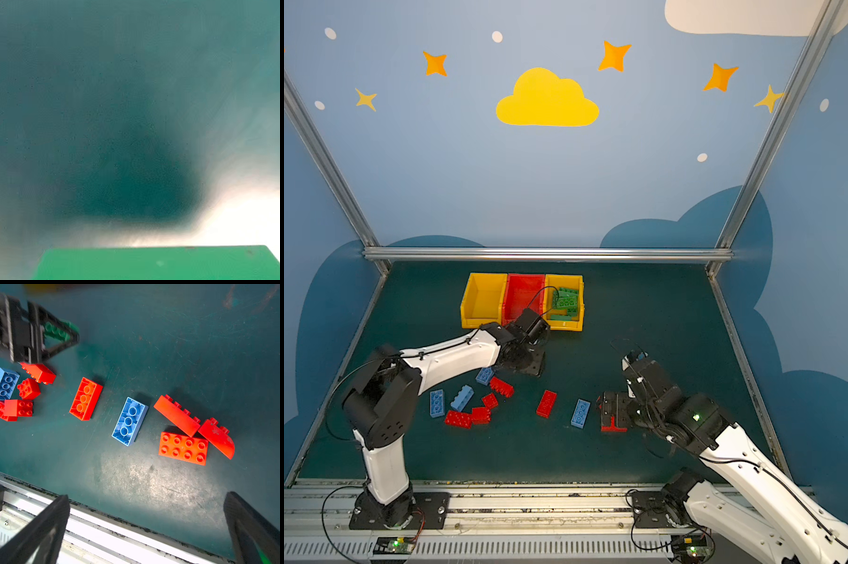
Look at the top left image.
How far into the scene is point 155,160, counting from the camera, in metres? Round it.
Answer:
0.13 metres.
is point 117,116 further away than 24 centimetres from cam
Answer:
Nope.
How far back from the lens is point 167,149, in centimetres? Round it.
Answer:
13 centimetres.
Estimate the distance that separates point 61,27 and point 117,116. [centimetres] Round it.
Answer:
4 centimetres.
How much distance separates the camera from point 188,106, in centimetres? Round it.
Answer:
13 centimetres.
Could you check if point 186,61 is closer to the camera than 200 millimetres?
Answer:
Yep.
